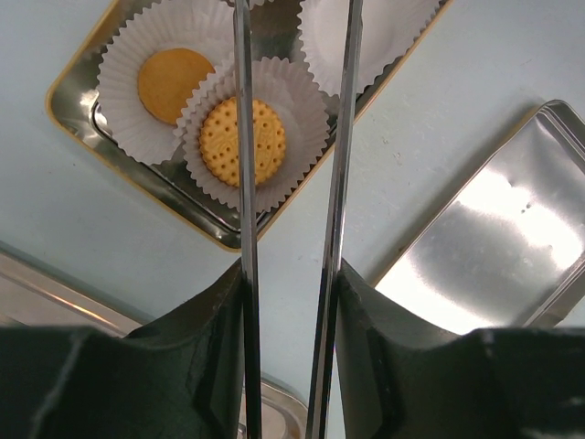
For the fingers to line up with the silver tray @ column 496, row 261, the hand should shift 14.1 cm to the right.
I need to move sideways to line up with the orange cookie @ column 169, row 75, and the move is 6.7 cm to the left.
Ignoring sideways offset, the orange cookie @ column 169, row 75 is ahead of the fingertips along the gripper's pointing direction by 10.5 cm.
